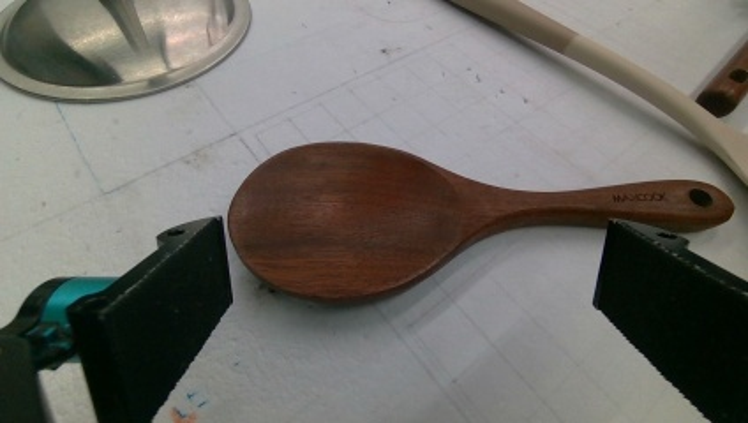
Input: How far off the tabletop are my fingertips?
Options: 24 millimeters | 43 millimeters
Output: 43 millimeters
